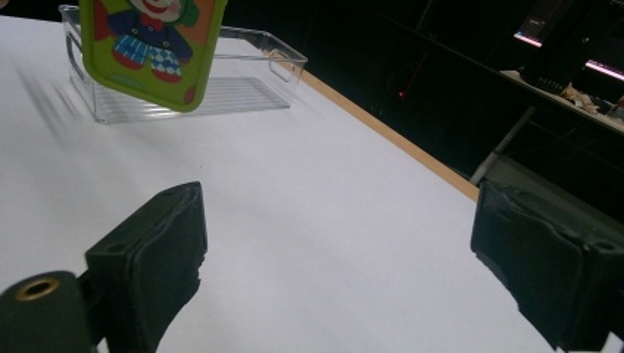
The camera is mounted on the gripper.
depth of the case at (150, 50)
approx. 19.9 cm
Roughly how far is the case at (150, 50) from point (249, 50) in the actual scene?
approx. 29.2 cm
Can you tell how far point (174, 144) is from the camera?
approx. 31.6 cm
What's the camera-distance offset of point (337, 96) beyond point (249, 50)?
approx. 16.5 cm
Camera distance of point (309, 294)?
approx. 23.1 cm
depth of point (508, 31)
approx. 134.6 cm
